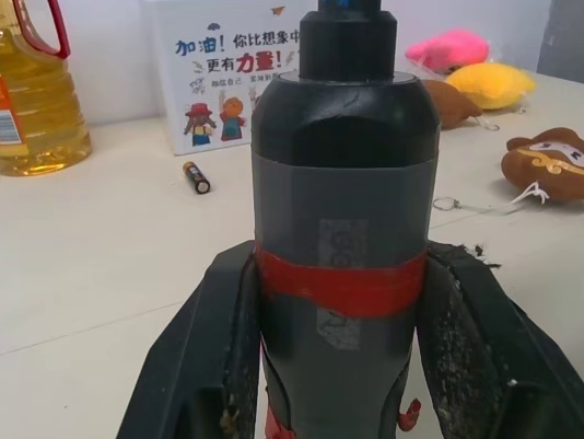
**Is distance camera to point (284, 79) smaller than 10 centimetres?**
yes

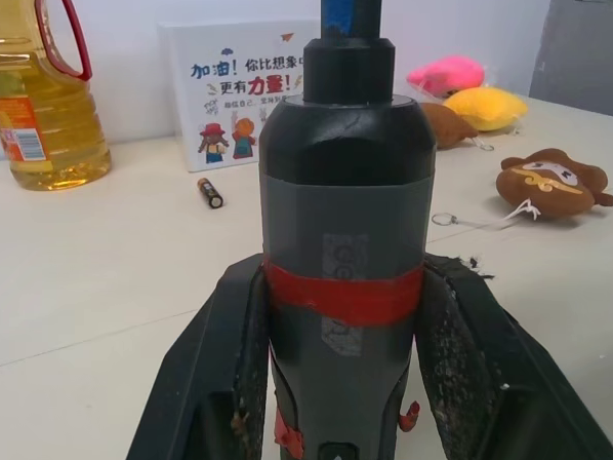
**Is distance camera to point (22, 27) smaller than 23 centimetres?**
no

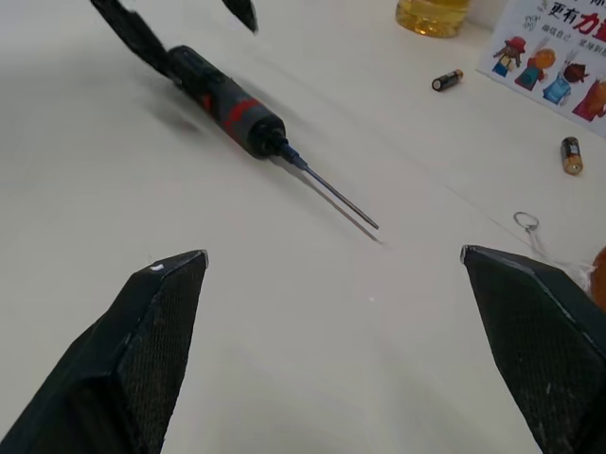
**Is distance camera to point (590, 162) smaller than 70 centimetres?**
yes

